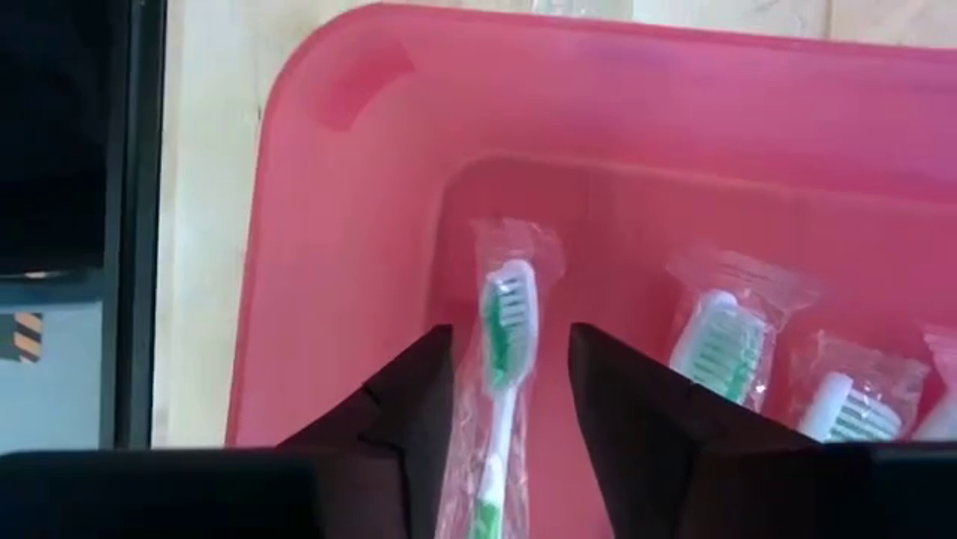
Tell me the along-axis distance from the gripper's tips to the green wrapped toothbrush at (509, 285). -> 1.1cm
